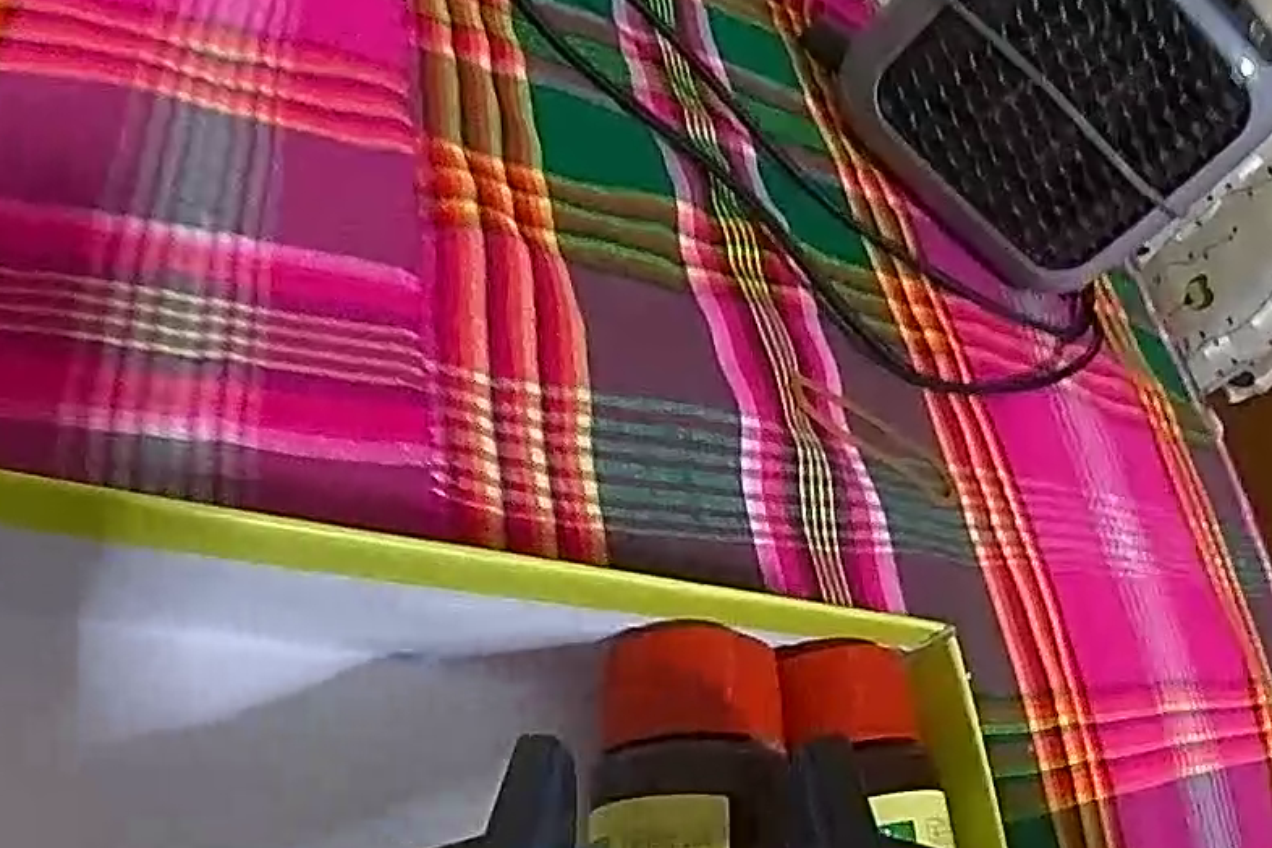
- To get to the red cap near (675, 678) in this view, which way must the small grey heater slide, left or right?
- Left.
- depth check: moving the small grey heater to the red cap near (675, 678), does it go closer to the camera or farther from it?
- Closer.
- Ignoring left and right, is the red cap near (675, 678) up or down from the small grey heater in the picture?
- Down.
